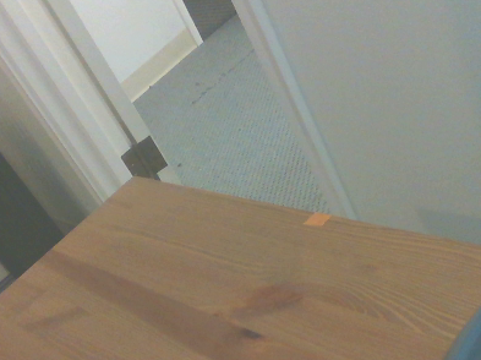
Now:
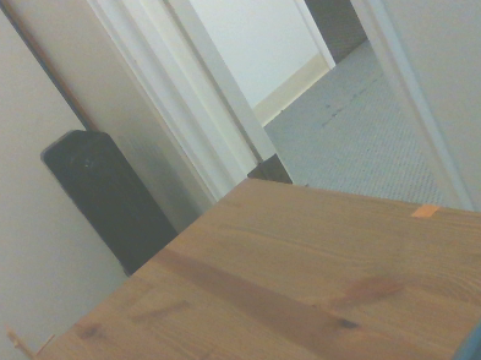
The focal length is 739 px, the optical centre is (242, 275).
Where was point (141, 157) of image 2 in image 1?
[6, 136]
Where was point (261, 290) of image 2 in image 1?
[160, 298]
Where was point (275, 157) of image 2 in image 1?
[149, 139]
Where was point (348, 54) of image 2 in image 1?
[214, 31]
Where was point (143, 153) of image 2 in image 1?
[9, 132]
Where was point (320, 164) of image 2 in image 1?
[192, 144]
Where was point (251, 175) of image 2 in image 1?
[126, 159]
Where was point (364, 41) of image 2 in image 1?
[230, 18]
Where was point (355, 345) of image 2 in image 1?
[260, 356]
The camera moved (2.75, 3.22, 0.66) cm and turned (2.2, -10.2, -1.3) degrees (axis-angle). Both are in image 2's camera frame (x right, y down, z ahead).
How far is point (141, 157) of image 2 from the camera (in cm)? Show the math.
In image 1: (6, 136)
Lens distortion: small
Corrected for the turn = (6, 136) rotated by (-2.2, 10.2, 1.3) degrees = (148, 166)
Parallax in y = 166 − 157 = 9 px, too small to triangulate
Depth ≈ 225.6 cm
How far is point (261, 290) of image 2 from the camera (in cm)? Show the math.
In image 1: (160, 298)
Lens distortion: small
Corrected for the turn = (160, 298) rotated by (-2.2, 10.2, 1.3) degrees = (291, 326)
Parallax in y = 326 − 290 = 36 px
Pixels from centre = 326 − 275 = 51 px
Depth = (focal length × move down − pixels from centre × move ahead) / parallax = (739 × 3.22 − 51 × 0.66) / 36 = (2379.58 − 33.66) / 36 = 2345.92 / 36 = 65.2 cm
